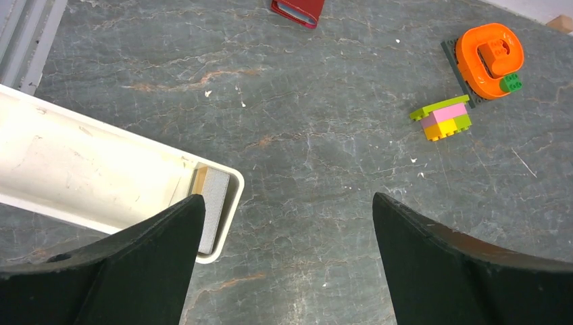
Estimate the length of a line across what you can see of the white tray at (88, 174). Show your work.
Real size ≈ 9.5 cm
Edge pixels: (89, 227), (124, 131)
Size in the image = sqrt((124 - 89)^2 + (227 - 131)^2) = 102 px
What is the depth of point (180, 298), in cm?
11.6
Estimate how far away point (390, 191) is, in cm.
42.4
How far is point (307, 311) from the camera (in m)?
0.360
